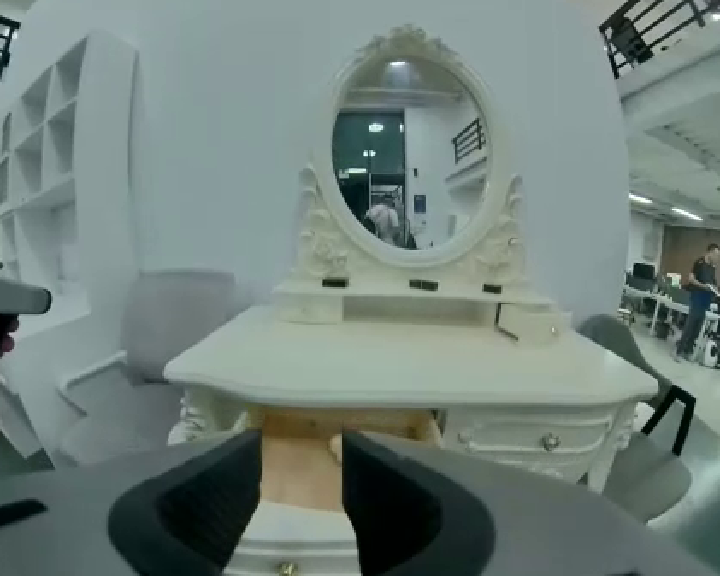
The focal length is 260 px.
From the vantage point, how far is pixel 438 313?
0.708m

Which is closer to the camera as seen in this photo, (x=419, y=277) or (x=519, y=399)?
(x=519, y=399)

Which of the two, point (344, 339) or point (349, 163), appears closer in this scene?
point (344, 339)

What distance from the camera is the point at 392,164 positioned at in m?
0.717

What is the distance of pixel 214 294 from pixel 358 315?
461 mm

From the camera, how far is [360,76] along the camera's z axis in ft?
2.108

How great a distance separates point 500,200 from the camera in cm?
70.4

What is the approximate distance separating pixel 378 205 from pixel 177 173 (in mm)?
717

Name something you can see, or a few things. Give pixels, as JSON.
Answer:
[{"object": "gold knob", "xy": [289, 575]}]

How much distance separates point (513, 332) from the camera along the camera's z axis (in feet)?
1.950

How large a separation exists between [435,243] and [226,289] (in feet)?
2.123

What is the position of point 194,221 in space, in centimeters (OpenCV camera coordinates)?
(-56.5, -24.6, 77.0)

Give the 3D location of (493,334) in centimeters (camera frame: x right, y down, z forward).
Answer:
(33.4, 10.9, 62.8)

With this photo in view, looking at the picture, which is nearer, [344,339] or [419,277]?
[344,339]

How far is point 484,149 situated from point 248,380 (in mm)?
846

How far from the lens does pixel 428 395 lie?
36.9 cm

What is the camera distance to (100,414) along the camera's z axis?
536 mm

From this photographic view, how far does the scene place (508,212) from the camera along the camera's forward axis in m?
0.708
